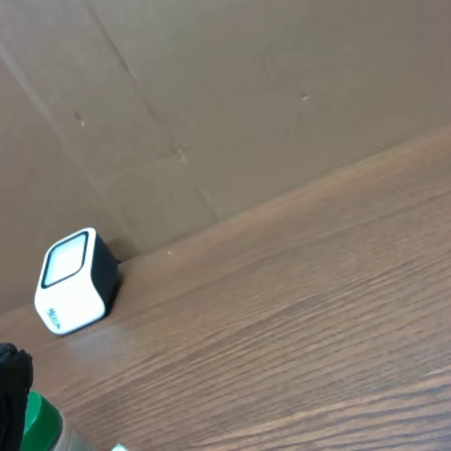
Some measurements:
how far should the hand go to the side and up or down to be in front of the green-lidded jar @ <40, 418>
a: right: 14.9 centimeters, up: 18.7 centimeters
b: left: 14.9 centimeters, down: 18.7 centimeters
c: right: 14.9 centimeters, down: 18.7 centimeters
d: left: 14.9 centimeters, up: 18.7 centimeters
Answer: b
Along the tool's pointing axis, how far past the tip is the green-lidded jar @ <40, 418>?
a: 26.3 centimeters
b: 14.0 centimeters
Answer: b
